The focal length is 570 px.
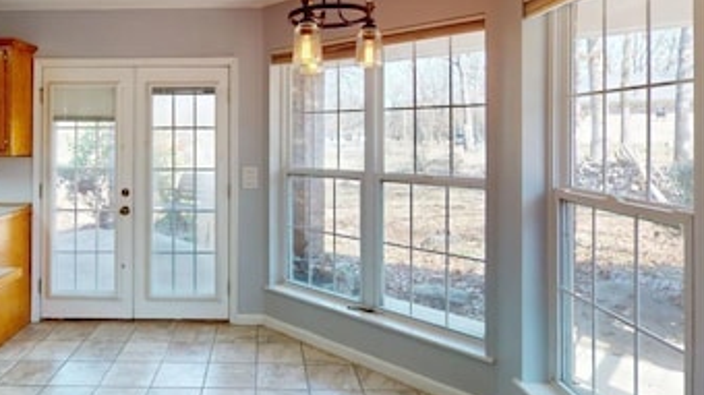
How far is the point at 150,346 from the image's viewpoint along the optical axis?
3785mm

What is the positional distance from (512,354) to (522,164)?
0.91 m

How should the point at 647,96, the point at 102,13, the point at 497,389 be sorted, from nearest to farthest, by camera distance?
the point at 647,96, the point at 497,389, the point at 102,13

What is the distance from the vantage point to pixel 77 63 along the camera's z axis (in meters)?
3.93

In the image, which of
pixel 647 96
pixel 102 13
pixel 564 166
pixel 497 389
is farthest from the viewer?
pixel 102 13

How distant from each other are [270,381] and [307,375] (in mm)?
240

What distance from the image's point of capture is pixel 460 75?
3174 millimetres

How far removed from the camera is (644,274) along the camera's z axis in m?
2.14

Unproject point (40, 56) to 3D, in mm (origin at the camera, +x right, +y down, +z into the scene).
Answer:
(-2355, -1055, 3896)

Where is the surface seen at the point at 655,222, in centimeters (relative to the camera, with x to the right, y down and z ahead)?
(95, 6, 206)

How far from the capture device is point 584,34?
95.6 inches

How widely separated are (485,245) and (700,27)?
61.7 inches

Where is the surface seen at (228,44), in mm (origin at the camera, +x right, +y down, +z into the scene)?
(-923, -1143, 4070)

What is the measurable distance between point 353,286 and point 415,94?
4.32 feet

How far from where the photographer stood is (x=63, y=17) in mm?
3890

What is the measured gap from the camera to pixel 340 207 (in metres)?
3.82

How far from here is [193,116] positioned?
413 cm

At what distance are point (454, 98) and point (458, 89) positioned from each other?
5 cm

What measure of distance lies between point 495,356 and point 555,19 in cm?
165

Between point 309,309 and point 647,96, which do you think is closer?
point 647,96

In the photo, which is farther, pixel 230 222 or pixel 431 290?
pixel 230 222

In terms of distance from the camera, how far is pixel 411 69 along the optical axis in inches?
133

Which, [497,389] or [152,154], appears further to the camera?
[152,154]
